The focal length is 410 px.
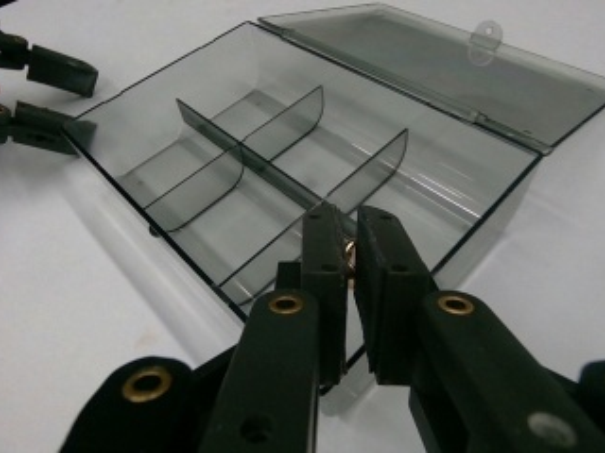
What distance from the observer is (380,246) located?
8.3cm

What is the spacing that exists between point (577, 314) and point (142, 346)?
179 millimetres

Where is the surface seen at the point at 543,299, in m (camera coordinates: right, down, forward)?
(0.099, 0.030, 0.164)

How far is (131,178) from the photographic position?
23.9cm

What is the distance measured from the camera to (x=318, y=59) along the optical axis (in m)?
0.213

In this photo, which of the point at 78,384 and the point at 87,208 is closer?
the point at 78,384

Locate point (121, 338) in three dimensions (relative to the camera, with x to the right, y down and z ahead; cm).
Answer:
(-7.8, 4.9, 18.1)

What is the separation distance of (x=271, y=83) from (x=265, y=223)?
0.357 ft

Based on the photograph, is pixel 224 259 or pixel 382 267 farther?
pixel 224 259

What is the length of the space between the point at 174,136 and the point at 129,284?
9.8 cm

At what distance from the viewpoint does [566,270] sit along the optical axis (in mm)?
170

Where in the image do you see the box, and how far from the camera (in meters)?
[225, 159], 0.207 meters

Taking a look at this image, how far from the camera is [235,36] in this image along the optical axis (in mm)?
240

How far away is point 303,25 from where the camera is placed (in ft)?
1.054

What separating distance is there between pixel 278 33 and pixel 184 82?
0.060 metres

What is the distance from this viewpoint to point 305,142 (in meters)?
0.237

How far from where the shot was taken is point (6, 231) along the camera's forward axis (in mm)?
229

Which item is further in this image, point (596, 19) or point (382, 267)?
point (596, 19)
